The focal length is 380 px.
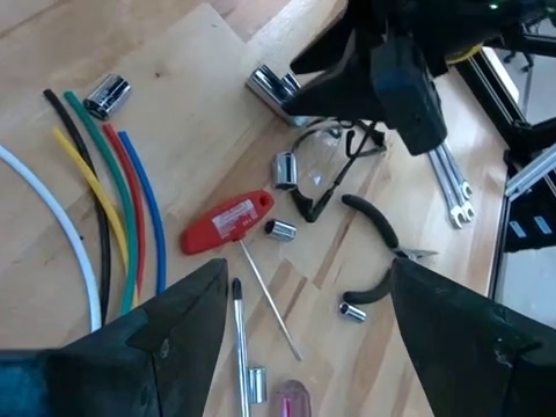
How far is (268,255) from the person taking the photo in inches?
10.99

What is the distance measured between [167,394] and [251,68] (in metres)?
0.29

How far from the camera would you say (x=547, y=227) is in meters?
0.69

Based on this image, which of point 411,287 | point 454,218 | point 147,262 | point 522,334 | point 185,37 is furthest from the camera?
point 454,218

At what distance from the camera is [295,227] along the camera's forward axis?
30.2 cm

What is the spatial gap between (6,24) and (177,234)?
152mm

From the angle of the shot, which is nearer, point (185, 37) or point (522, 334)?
point (522, 334)

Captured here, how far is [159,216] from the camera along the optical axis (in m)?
0.23

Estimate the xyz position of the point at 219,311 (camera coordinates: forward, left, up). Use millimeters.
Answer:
(93, 15, -26)

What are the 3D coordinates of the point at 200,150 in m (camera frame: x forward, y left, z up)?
(0.267, 0.055, 0.041)

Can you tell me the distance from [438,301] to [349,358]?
246 millimetres

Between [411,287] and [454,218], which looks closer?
[411,287]

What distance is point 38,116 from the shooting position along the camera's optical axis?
0.686ft

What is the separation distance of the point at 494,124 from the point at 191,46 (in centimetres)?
52.9

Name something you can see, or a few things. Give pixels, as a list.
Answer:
- coloured cables (103, 198)

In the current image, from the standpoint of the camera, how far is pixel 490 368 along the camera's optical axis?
64mm

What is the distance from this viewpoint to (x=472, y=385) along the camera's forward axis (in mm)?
69

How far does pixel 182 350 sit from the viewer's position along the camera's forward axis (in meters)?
0.07
